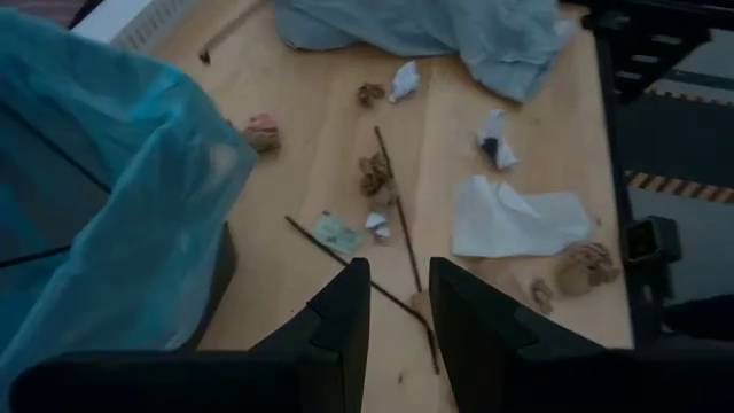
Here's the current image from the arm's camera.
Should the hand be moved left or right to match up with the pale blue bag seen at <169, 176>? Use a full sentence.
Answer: The lateral correction needed for the pale blue bag seen at <169, 176> is to the left.
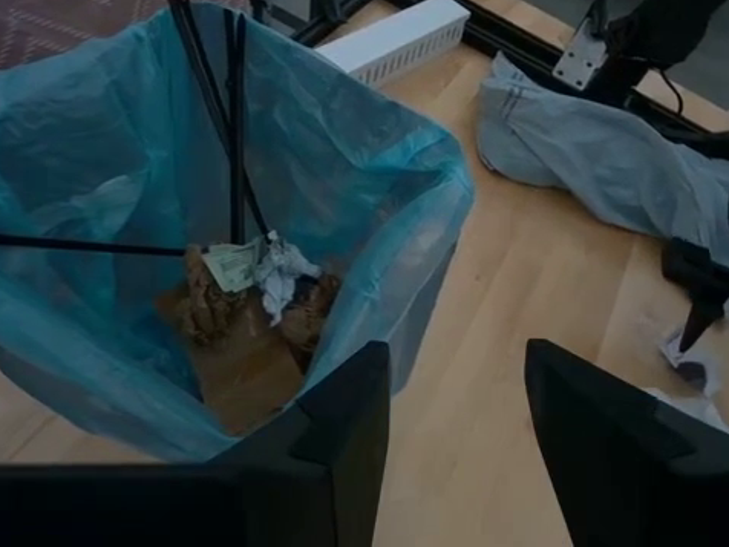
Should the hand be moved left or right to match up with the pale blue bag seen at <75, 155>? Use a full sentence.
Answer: The lateral correction needed for the pale blue bag seen at <75, 155> is to the left.
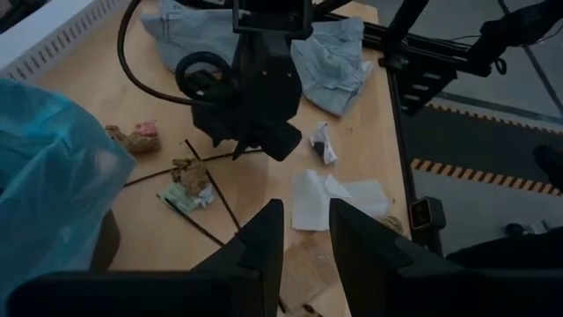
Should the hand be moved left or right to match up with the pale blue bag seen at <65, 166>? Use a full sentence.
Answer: The lateral correction needed for the pale blue bag seen at <65, 166> is to the left.
